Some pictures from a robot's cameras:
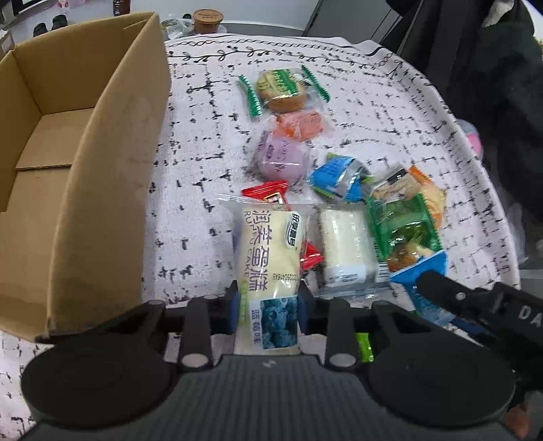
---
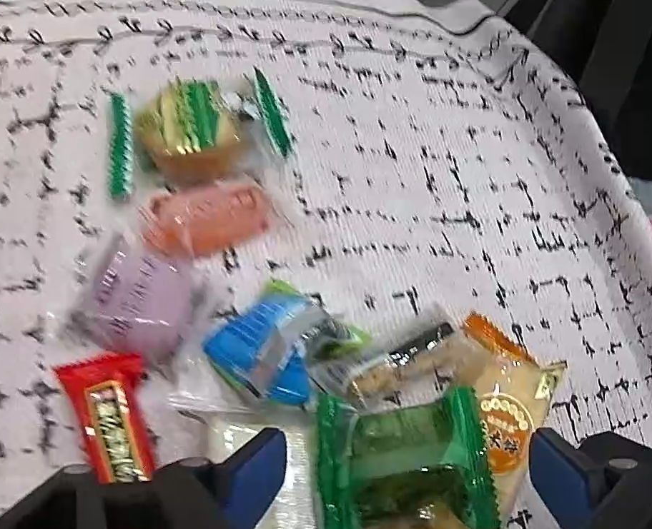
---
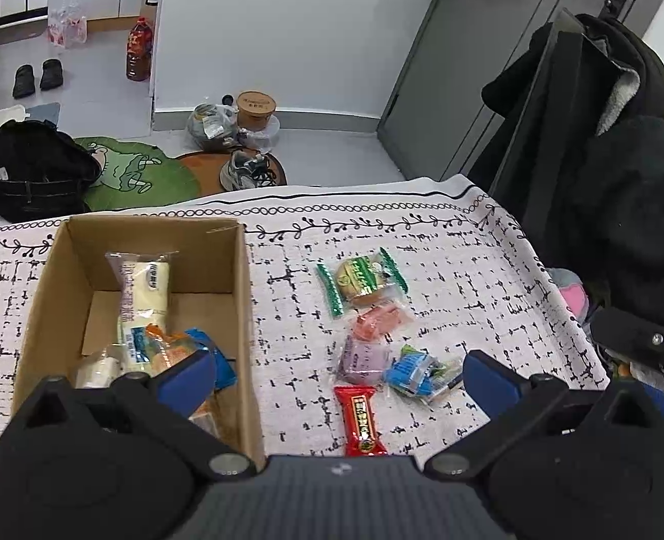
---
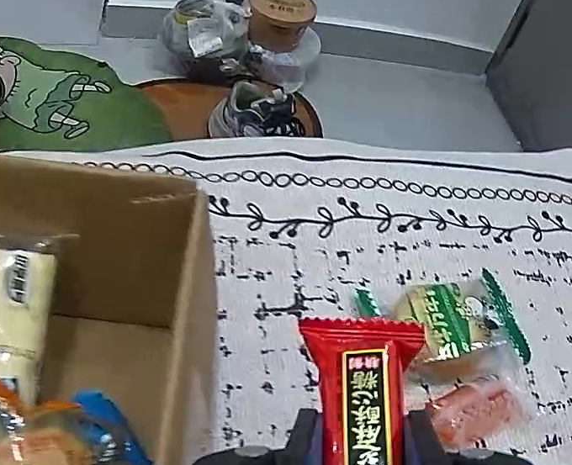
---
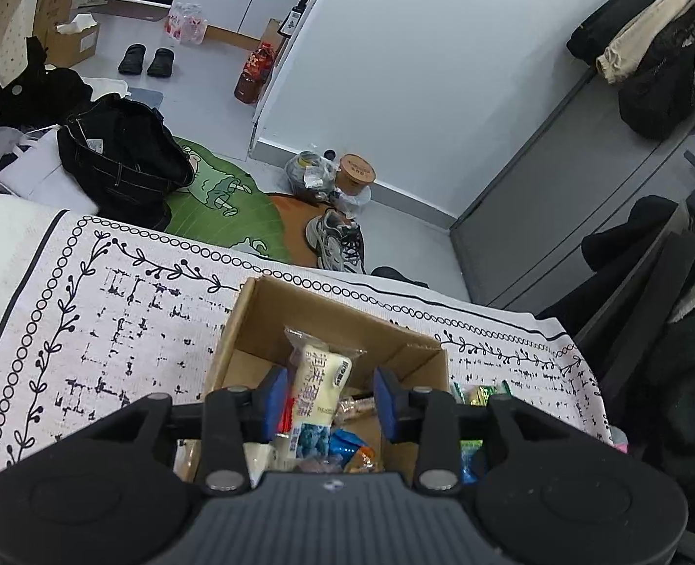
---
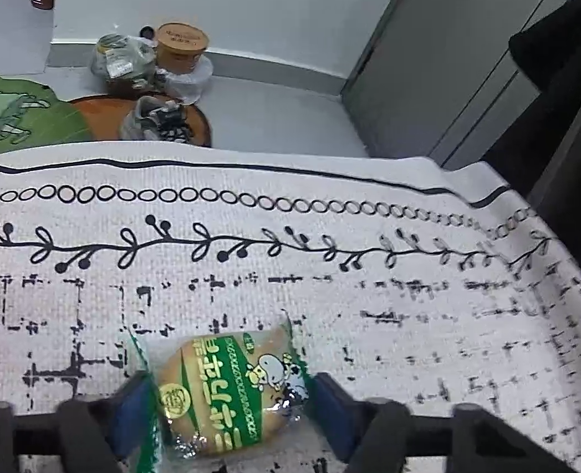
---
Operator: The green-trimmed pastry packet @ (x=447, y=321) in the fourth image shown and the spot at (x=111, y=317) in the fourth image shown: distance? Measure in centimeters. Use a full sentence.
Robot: In the real scene, the green-trimmed pastry packet @ (x=447, y=321) in the fourth image shown and the spot at (x=111, y=317) in the fourth image shown are separated by 16.3 centimeters, point to point.
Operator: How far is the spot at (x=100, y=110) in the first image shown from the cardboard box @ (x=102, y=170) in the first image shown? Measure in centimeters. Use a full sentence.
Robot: As the crow flies, the spot at (x=100, y=110) in the first image shown to the cardboard box @ (x=102, y=170) in the first image shown is 2.6 centimeters.
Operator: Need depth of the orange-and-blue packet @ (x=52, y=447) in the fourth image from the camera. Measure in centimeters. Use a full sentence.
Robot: From the look of it, the orange-and-blue packet @ (x=52, y=447) in the fourth image is 19.4 centimeters from the camera.
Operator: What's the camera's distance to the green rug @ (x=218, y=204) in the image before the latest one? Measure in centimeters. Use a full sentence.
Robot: The z-distance from the camera to the green rug @ (x=218, y=204) in the image before the latest one is 99.6 centimeters.
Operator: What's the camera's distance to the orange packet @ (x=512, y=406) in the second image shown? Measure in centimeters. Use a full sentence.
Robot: The orange packet @ (x=512, y=406) in the second image shown appears at a camera distance of 18.9 centimeters.
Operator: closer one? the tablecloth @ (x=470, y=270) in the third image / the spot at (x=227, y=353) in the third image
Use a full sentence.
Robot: Between the tablecloth @ (x=470, y=270) in the third image and the spot at (x=227, y=353) in the third image, the one that comes first in depth is the spot at (x=227, y=353) in the third image.
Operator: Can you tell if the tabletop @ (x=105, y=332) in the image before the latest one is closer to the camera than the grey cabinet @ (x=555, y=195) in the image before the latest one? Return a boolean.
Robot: True
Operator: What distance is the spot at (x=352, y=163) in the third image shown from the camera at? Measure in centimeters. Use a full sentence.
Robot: From the look of it, the spot at (x=352, y=163) in the third image shown is 136.0 centimeters from the camera.
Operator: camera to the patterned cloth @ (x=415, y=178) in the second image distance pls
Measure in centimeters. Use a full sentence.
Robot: The patterned cloth @ (x=415, y=178) in the second image lies at roughly 27.9 centimeters from the camera.
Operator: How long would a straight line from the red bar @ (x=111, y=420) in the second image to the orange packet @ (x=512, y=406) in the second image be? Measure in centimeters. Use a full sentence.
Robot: As the crow flies, the red bar @ (x=111, y=420) in the second image to the orange packet @ (x=512, y=406) in the second image is 14.5 centimeters.
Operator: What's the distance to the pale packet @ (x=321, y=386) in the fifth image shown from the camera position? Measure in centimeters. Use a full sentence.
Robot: Looking through the camera, the pale packet @ (x=321, y=386) in the fifth image shown is about 24.0 centimeters away.
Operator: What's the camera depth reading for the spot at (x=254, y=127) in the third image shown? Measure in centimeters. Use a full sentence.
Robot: In camera coordinates, the spot at (x=254, y=127) in the third image shown has a depth of 116.5 centimeters.
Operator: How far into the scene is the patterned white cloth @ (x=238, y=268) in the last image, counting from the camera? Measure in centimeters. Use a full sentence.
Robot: Along the camera's viewing axis, the patterned white cloth @ (x=238, y=268) in the last image is 18.8 centimeters out.
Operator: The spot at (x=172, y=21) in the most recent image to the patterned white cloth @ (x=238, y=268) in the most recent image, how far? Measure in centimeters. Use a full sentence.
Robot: Measured in 3D, the distance from the spot at (x=172, y=21) in the most recent image to the patterned white cloth @ (x=238, y=268) in the most recent image is 104.6 centimeters.
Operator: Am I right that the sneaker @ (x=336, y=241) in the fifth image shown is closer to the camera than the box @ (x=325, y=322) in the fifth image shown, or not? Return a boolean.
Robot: False
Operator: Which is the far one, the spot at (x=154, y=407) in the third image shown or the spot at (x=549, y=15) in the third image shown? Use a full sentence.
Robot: Between the spot at (x=154, y=407) in the third image shown and the spot at (x=549, y=15) in the third image shown, the object deeper in the scene is the spot at (x=549, y=15) in the third image shown.
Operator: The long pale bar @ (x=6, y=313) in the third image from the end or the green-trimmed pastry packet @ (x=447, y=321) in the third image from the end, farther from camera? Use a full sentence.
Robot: Comparing the green-trimmed pastry packet @ (x=447, y=321) in the third image from the end and the long pale bar @ (x=6, y=313) in the third image from the end, the more distant object is the green-trimmed pastry packet.
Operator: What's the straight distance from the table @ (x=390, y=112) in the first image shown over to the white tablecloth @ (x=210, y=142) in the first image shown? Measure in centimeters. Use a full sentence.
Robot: The estimated distance from the white tablecloth @ (x=210, y=142) in the first image shown to the table @ (x=390, y=112) in the first image shown is 23.1 centimeters.
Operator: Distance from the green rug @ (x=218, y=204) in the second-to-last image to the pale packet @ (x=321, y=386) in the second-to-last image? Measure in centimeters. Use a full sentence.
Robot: As the crow flies, the pale packet @ (x=321, y=386) in the second-to-last image to the green rug @ (x=218, y=204) in the second-to-last image is 88.8 centimeters.
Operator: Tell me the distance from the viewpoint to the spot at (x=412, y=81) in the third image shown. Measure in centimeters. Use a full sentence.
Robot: Along the camera's viewing axis, the spot at (x=412, y=81) in the third image shown is 129.0 centimeters out.
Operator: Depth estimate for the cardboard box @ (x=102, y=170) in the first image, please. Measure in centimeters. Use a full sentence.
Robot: Measured from the camera, the cardboard box @ (x=102, y=170) in the first image is 8.6 centimeters away.
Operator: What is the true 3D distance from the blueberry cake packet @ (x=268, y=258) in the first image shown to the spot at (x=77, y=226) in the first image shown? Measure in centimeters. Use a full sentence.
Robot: The estimated distance from the spot at (x=77, y=226) in the first image shown to the blueberry cake packet @ (x=268, y=258) in the first image shown is 9.1 centimeters.
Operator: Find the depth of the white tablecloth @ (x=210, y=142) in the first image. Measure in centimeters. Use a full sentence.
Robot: Along the camera's viewing axis, the white tablecloth @ (x=210, y=142) in the first image is 20.0 centimeters out.
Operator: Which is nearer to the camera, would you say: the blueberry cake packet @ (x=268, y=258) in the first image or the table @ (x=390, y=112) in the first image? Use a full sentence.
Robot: Depth-wise, of the blueberry cake packet @ (x=268, y=258) in the first image and the table @ (x=390, y=112) in the first image, the nearer is the blueberry cake packet.
